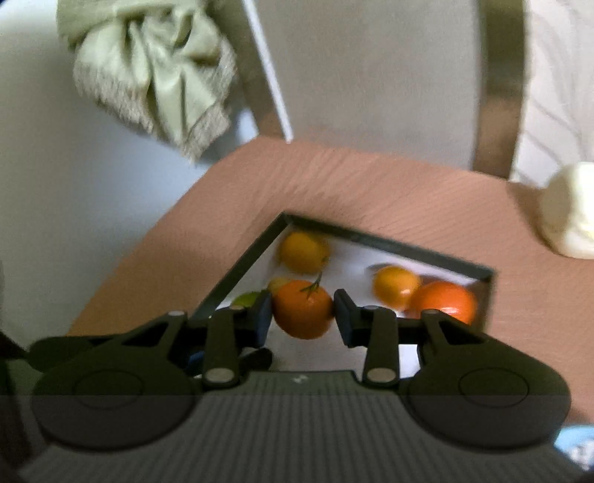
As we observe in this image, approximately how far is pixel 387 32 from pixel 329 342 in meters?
0.315

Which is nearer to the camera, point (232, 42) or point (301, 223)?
point (301, 223)

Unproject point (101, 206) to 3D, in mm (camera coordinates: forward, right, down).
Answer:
(400, -355, -40)

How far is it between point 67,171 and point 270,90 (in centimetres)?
35.7

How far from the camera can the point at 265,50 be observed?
0.327 m

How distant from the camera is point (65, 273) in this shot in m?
0.354

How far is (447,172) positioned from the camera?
10.96 inches

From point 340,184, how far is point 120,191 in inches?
15.62

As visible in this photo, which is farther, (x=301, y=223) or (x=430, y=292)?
(x=301, y=223)

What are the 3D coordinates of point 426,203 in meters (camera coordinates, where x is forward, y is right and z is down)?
(0.252, 0.124, -0.024)

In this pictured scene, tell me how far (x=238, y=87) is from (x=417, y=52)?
0.878ft

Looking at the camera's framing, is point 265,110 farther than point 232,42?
Yes

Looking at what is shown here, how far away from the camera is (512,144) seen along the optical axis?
9.65 inches

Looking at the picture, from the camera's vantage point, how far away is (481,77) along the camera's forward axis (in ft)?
0.722

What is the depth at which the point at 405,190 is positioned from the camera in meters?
0.273

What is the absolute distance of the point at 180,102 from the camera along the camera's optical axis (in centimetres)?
33.1

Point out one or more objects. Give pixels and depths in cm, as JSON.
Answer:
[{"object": "round stemmed orange fruit", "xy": [302, 310], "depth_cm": 11.7}]

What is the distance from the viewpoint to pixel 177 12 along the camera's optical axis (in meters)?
0.246
